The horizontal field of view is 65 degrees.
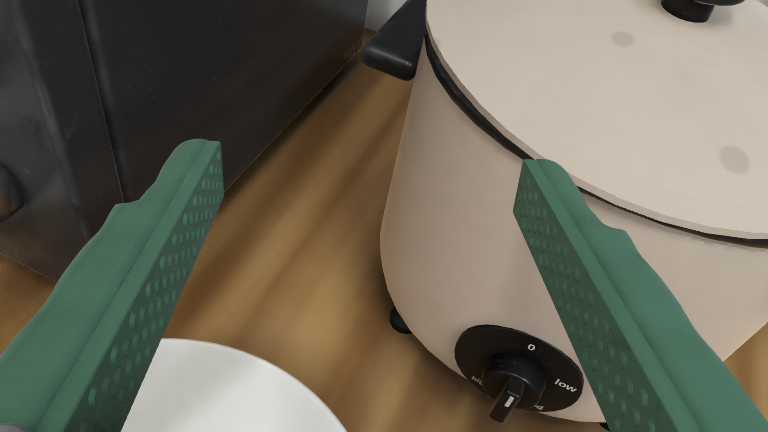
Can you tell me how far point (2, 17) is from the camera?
0.227 metres

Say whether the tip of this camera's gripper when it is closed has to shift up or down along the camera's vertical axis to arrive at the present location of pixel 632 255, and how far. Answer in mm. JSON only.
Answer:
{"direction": "down", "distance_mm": 19}

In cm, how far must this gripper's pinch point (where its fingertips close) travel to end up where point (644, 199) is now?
12.2

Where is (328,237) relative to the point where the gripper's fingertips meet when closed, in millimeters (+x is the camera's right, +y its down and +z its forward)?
(-38, 27, 282)

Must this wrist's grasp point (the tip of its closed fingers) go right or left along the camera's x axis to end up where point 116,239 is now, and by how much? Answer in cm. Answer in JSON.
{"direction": "left", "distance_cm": 4.7}

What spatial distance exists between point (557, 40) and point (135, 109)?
0.209 m

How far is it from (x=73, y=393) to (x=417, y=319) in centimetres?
29.6

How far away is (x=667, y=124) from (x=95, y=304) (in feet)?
0.746

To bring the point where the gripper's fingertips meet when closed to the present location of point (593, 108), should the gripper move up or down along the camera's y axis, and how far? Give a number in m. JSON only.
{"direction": "up", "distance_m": 0.034}

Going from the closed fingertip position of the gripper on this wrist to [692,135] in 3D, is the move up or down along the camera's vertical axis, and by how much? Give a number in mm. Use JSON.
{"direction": "up", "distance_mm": 22}

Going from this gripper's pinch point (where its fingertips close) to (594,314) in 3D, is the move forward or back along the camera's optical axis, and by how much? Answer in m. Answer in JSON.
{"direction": "back", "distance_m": 0.054}

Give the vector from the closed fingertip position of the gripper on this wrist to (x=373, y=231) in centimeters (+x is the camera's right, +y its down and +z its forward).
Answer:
(-0.5, 2.2, 29.3)

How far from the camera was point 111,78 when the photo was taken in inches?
11.13

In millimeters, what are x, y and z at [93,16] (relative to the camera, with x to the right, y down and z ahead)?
(-123, -84, 257)

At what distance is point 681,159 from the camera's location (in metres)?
0.242

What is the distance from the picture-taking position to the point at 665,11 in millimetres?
291

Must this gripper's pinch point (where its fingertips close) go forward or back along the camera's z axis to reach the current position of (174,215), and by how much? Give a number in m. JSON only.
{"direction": "back", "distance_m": 0.043}

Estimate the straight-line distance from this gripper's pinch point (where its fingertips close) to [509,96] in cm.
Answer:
11.7

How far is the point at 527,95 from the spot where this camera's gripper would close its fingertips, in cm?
12.0

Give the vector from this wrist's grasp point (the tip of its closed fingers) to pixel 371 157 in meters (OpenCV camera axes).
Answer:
(-0.007, -0.039, 0.348)
